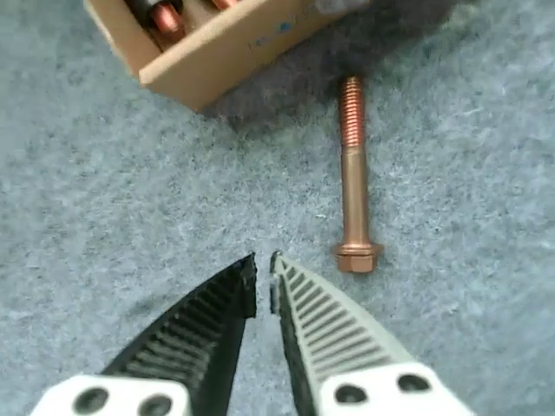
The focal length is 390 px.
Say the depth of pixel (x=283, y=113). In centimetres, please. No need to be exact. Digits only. 16
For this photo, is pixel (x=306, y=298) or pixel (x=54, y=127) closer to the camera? pixel (x=306, y=298)
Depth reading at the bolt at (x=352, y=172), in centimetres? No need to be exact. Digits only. 15
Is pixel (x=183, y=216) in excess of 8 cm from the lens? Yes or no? yes
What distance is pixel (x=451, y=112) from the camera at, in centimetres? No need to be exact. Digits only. 15
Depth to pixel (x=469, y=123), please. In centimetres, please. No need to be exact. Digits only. 15
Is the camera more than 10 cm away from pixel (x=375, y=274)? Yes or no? yes
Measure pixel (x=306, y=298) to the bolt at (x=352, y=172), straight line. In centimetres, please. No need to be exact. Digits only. 6
